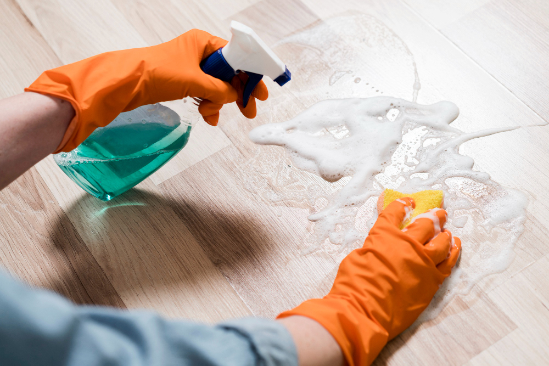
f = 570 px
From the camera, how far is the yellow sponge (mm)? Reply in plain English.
Close to 690 mm.
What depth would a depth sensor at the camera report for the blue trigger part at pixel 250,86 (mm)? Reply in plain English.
Depth: 644 mm.
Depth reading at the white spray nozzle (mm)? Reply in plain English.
The depth is 596 mm.
